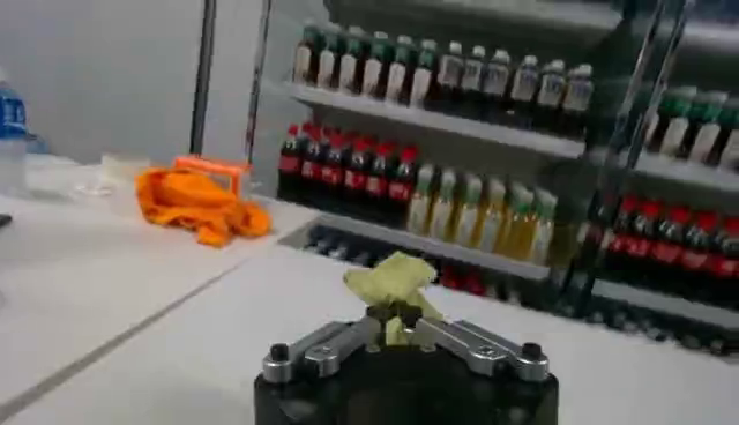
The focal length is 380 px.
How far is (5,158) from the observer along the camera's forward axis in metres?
0.623

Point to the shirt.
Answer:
(393, 285)

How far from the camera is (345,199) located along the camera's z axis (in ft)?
3.903

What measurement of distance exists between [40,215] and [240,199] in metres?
0.319

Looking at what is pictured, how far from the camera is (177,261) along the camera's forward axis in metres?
0.533

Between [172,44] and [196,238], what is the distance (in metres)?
1.579

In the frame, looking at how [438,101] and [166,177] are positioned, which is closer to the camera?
[166,177]

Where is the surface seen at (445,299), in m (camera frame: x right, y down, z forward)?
(0.116, 0.128, 0.595)

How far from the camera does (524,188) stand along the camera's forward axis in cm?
116.3

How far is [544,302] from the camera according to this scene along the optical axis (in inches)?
43.30

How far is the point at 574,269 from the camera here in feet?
3.298

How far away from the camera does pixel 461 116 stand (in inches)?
43.42

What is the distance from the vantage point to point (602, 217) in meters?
0.964

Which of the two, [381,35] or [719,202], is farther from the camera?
[719,202]

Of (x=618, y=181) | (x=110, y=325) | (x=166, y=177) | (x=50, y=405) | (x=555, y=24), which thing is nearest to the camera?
(x=50, y=405)

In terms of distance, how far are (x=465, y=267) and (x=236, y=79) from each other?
1.373 meters

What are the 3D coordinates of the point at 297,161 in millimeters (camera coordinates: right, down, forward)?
(-227, -175, 1185)

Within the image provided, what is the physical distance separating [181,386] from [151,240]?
1.110 feet
